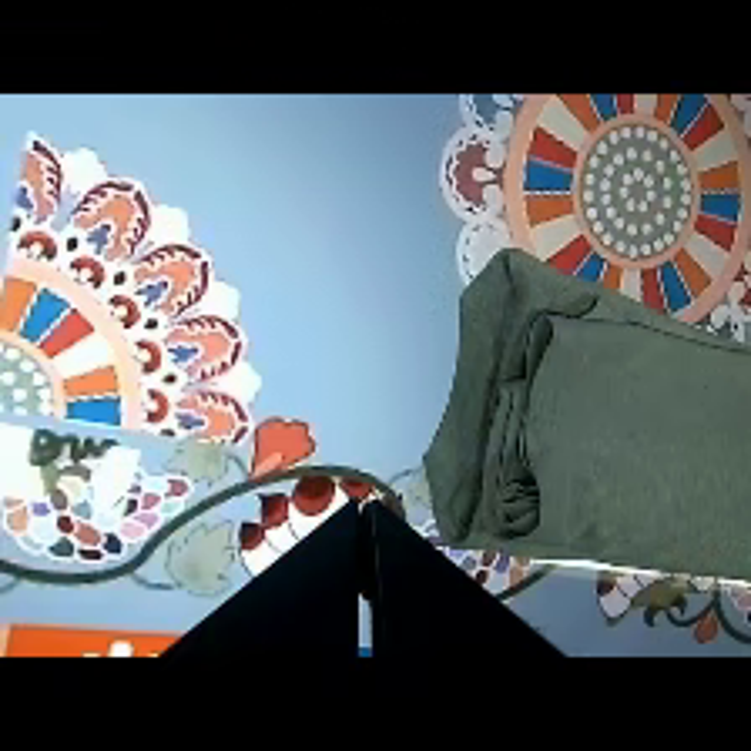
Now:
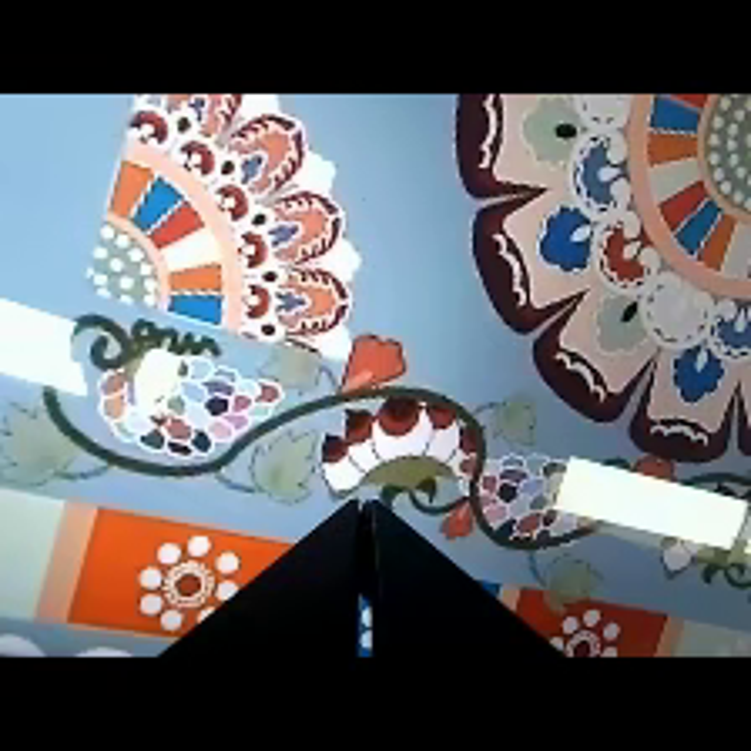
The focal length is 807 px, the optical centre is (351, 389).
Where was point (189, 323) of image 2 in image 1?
[88, 427]
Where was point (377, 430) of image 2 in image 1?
[293, 512]
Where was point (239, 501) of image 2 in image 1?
[158, 600]
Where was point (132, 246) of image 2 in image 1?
[22, 358]
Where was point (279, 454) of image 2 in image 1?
[196, 547]
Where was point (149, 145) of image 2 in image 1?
[30, 258]
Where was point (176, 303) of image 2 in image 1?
[72, 409]
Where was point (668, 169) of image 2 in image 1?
[549, 227]
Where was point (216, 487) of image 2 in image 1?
[132, 589]
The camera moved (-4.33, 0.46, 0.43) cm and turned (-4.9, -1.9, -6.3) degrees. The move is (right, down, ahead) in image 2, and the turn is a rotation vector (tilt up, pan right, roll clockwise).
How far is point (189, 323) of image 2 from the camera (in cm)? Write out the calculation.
Same point in image 1: (88, 427)
Lens distortion: small
Corrected for the turn = (88, 427) rotated by (4.9, 1.9, 6.3) degrees = (118, 331)
Disparity in x = 118 - 189 = -71 px
Pixels from centre = 118 - 351 = -233 px
Depth = (focal length * move right - pixels from centre * move ahead) / disparity = (807 * (-4.33) - (-233) * 0.43) / (-71) = (-3494.31 - (-100.19)) / (-71) = -3394.12 / (-71) = 47.8 cm
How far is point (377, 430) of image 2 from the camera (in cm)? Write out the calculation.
Same point in image 1: (293, 512)
Lens distortion: small
Corrected for the turn = (293, 512) rotated by (4.9, 1.9, 6.3) degrees = (311, 437)
Disparity in x = 311 - 377 = -66 px
Pixels from centre = 311 - 351 = -40 px
Depth = (focal length * move right - pixels from centre * move ahead) / disparity = (807 * (-4.33) - (-40) * 0.43) / (-66) = (-3494.31 - (-17.2)) / (-66) = -3477.11 / (-66) = 52.7 cm
